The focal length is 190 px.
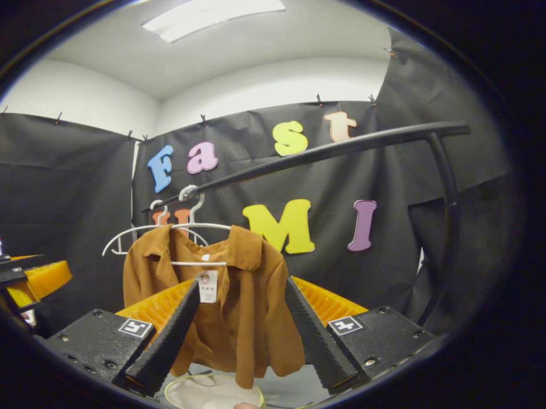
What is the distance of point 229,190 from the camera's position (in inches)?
36.90

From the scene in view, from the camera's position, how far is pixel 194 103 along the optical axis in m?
1.571

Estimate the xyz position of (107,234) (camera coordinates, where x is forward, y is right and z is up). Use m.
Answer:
(0.717, -0.943, -0.201)

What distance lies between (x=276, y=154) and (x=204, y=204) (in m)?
0.505

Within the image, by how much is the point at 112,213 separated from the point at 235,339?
104.0 centimetres

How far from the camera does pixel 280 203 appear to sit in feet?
3.009

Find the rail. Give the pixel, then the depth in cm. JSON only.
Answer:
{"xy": [328, 150], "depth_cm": 18.2}

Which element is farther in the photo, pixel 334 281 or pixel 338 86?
pixel 338 86

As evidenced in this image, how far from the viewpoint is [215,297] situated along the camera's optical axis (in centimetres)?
31.6

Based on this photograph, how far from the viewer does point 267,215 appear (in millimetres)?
903

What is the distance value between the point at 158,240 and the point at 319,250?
75.4 centimetres

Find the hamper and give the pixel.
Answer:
(215,392)

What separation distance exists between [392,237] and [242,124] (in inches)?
45.93

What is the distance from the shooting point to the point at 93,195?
2.254 ft

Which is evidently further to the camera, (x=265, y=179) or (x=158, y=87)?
(x=158, y=87)

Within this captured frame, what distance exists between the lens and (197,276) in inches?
13.03

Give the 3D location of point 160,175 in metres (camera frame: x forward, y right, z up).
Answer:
(0.995, -0.711, 0.222)

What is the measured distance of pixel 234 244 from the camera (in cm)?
34.6

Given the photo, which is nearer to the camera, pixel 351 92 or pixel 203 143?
pixel 203 143
